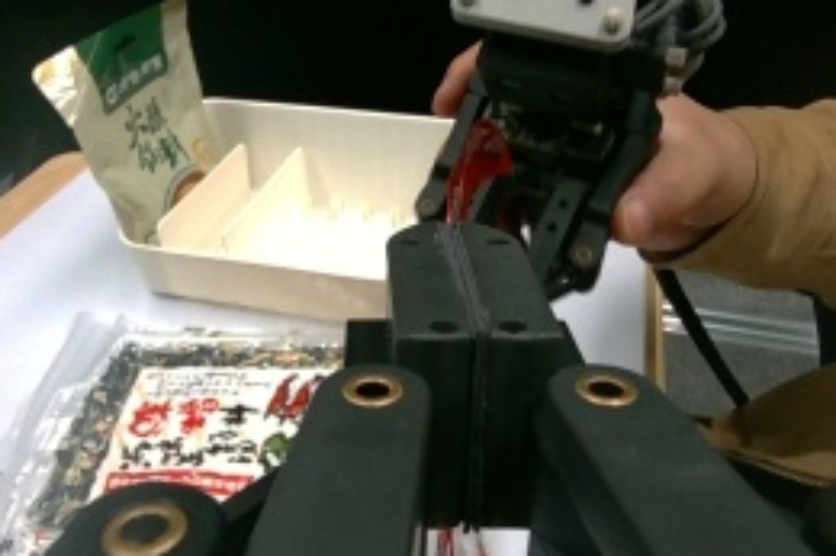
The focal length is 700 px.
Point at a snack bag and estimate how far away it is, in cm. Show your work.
Position in the image: (120, 85)
Edges: (103, 29), (194, 184)
Apparent size = √((194 - 103)² + (184 - 29)²) = 180 px
Actual size ≈ 12.3 cm
Depth = focal length · actual size / apparent size = 700 · 12.3 / 180 = 47.8 cm
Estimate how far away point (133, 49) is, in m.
0.456
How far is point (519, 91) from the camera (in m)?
0.246
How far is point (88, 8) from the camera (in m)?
1.244
